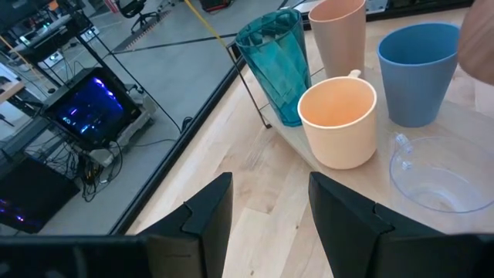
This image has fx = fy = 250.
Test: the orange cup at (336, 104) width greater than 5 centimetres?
yes
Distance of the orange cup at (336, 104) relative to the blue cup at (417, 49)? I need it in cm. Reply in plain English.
About 11.5 centimetres, straight-line.
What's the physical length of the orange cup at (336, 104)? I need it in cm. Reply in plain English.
It's about 11.1 centimetres long.
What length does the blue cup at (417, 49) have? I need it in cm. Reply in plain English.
Maybe 12.2 centimetres.
